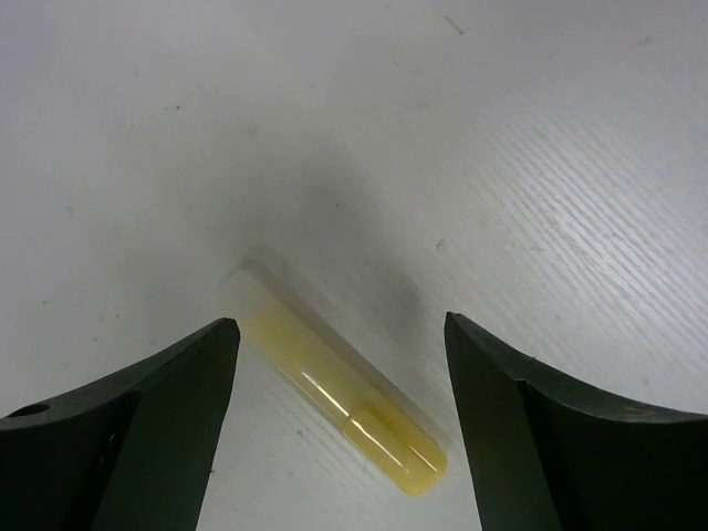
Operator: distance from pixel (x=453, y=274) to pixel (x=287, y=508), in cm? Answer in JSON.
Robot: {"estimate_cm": 13.0}
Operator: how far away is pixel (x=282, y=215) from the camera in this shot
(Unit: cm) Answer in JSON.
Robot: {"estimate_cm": 17.7}
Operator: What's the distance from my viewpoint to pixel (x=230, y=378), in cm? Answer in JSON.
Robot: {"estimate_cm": 14.1}
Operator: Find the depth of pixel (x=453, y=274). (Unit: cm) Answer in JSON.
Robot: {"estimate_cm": 17.0}
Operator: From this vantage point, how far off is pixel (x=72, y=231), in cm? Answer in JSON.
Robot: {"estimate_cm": 19.2}
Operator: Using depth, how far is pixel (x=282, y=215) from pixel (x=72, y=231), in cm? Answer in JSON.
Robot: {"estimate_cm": 9.8}
